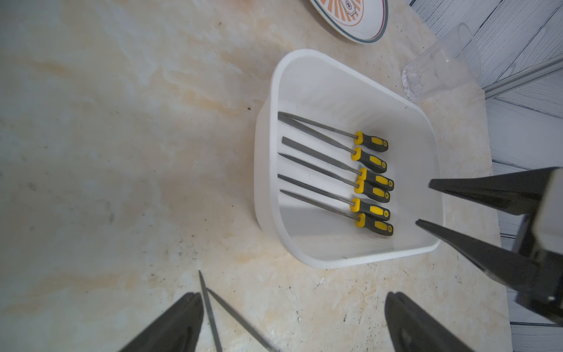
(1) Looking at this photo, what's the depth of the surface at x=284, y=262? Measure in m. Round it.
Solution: 0.20
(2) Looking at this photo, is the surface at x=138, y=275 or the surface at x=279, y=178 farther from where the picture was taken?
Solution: surface at x=279, y=178
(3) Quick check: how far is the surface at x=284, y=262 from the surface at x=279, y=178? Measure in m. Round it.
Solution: 0.08
